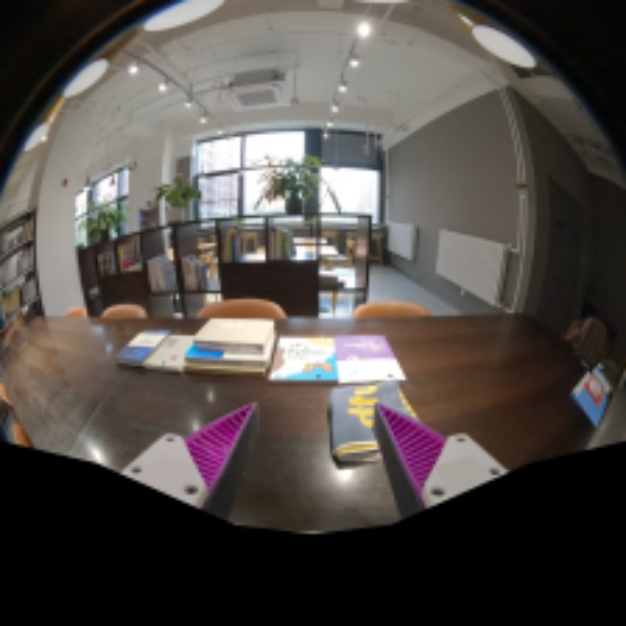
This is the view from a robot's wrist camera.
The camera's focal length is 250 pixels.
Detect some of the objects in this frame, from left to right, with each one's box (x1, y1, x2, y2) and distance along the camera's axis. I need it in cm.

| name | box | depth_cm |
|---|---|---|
| dark wooden bookshelf | [78, 215, 372, 319] | 176.5 |
| orange chair | [101, 305, 148, 319] | 106.1 |
| blue and white book | [117, 330, 170, 366] | 68.9 |
| green potted plant | [156, 173, 201, 224] | 168.4 |
| blue and white book | [184, 333, 277, 369] | 65.2 |
| thick cream book | [193, 319, 274, 355] | 69.1 |
| orange chair | [198, 299, 288, 319] | 108.4 |
| green potted plant | [254, 156, 321, 215] | 159.8 |
| black and yellow book | [330, 380, 416, 464] | 42.2 |
| purple and white book | [335, 335, 405, 383] | 71.1 |
| orange chair | [352, 302, 433, 319] | 109.4 |
| white radiator | [386, 224, 416, 260] | 476.2 |
| white radiator | [436, 229, 509, 307] | 246.7 |

